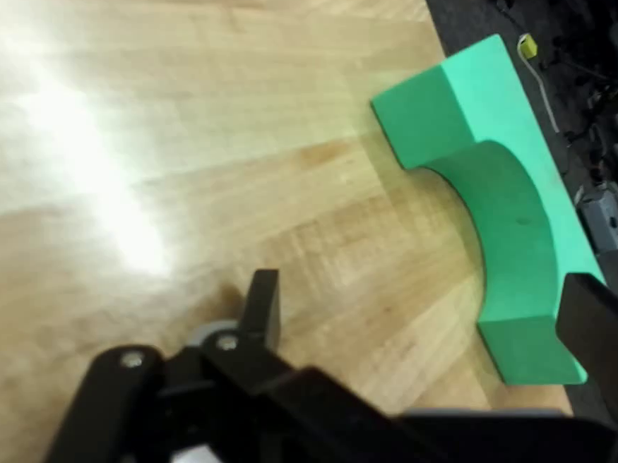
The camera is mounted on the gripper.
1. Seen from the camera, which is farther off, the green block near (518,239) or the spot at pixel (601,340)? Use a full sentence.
For the green block near (518,239) versus the spot at pixel (601,340), the deeper object is the green block near (518,239).
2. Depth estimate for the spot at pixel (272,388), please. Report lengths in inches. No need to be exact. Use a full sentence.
The spot at pixel (272,388) appears at a camera distance of 4in.
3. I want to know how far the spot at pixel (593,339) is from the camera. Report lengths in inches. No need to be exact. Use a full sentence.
Along the camera's viewing axis, the spot at pixel (593,339) is 5in out.
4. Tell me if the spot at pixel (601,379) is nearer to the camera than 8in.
Yep.
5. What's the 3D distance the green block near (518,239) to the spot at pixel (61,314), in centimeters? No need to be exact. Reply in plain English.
Straight-line distance, the green block near (518,239) to the spot at pixel (61,314): 20cm.
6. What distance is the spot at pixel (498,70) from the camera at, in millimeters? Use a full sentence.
The spot at pixel (498,70) has a depth from the camera of 237mm.
